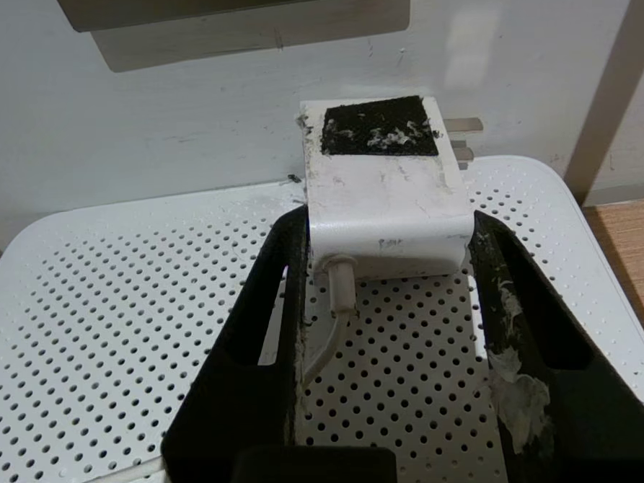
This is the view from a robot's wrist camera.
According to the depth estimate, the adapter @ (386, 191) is 0.14 meters from the camera.
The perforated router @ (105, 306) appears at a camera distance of 0.17 meters.
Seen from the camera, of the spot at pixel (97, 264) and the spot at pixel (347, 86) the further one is the spot at pixel (97, 264).
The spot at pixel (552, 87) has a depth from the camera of 0.16 meters.
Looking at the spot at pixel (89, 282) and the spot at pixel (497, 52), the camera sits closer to the spot at pixel (497, 52).
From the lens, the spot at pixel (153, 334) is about 0.16 meters away.
